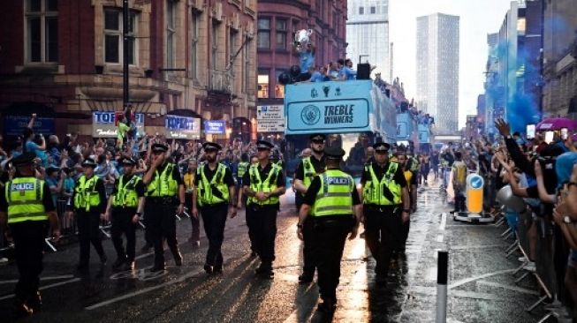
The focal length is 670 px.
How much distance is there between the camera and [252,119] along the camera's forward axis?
133ft

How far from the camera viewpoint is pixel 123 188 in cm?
1072

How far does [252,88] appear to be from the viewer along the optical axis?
4034cm

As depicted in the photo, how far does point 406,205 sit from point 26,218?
5268mm

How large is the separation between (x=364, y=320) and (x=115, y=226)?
512 cm

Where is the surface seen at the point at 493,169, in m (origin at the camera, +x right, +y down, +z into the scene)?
(5.07, 0.19, 16.59)

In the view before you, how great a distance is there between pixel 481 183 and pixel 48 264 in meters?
12.0

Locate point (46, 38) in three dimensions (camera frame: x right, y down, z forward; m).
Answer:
(-9.17, -4.67, 25.42)

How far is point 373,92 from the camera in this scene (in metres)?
18.6

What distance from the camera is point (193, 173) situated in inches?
637

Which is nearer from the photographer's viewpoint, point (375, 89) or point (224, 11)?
point (375, 89)

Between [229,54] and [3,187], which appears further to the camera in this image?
[229,54]

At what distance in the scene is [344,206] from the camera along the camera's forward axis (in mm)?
7906

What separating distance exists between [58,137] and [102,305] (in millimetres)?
17832

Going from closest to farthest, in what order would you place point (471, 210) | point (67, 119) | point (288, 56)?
point (471, 210) → point (67, 119) → point (288, 56)

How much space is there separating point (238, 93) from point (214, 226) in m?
27.7

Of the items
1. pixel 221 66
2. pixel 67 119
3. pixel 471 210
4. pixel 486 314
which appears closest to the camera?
pixel 486 314

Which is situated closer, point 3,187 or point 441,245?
point 3,187

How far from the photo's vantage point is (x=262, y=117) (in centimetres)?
3180

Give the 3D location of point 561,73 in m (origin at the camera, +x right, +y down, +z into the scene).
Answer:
(21.16, -6.81, 52.00)

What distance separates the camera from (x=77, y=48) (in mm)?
24859

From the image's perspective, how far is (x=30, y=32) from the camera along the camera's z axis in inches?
1005

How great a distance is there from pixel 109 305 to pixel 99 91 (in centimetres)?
1795
